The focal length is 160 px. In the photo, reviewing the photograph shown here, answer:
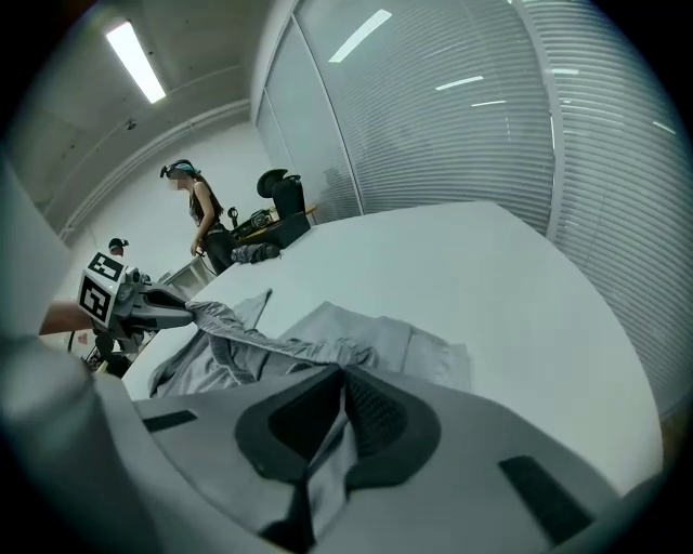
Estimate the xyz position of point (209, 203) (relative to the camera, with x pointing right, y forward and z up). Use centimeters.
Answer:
(-102.0, 93.8, 57.2)

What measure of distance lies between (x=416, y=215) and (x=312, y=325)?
0.421m

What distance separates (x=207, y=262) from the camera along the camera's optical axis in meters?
2.331

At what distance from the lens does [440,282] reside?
19.5cm

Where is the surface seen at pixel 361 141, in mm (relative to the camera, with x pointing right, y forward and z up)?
(82, 784, 816)

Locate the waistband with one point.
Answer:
(271, 345)

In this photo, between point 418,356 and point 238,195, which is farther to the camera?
point 238,195

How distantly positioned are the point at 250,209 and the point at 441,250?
9.857 ft

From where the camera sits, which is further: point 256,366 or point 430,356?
point 256,366

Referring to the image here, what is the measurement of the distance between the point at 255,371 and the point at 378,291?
0.178 meters

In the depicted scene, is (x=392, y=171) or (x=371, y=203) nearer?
(x=392, y=171)

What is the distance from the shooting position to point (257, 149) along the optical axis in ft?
6.868

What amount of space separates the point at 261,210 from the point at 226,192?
4.863 ft

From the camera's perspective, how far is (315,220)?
189.1 centimetres

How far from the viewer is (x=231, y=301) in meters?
0.337

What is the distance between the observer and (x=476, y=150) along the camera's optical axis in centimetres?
39.8

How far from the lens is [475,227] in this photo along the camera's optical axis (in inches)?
11.33

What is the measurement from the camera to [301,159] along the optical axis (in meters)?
1.401
